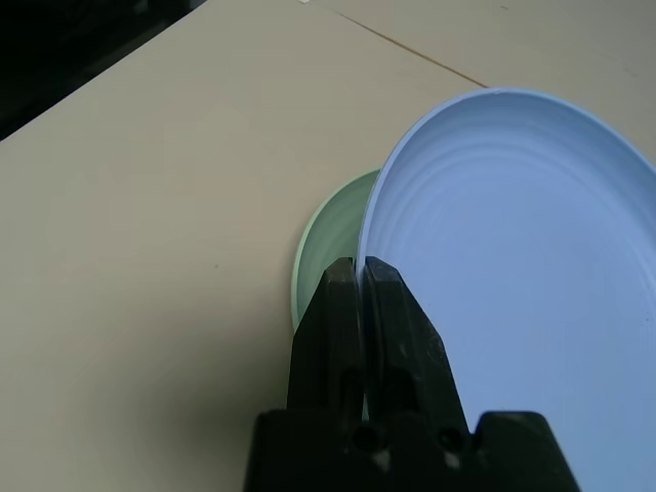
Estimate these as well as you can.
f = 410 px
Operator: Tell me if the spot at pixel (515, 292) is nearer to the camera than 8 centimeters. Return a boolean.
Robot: False
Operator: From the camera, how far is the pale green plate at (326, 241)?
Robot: Roughly 21.3 centimeters.
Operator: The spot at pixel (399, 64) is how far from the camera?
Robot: Roughly 35.6 centimeters.
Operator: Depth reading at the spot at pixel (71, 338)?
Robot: Roughly 16.8 centimeters.
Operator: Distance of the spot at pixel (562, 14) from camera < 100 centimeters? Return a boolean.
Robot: True
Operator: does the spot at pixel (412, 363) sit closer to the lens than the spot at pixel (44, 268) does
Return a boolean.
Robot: True
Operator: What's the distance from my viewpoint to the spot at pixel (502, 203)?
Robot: Roughly 17.7 centimeters.
